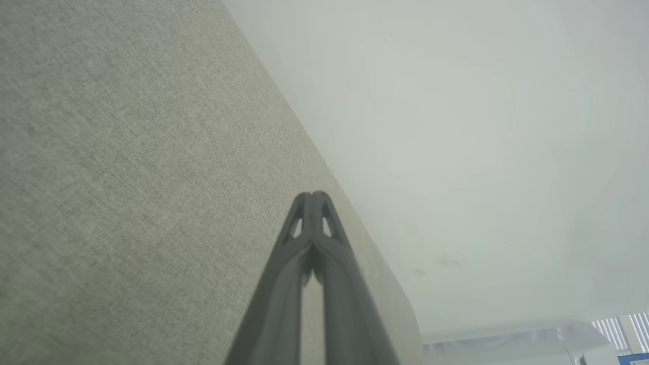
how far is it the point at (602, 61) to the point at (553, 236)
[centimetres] 48.8 cm
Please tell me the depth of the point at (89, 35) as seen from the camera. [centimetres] 16.3 cm
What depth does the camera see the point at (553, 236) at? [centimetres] 78.2 cm
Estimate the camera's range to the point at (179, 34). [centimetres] 23.8 cm
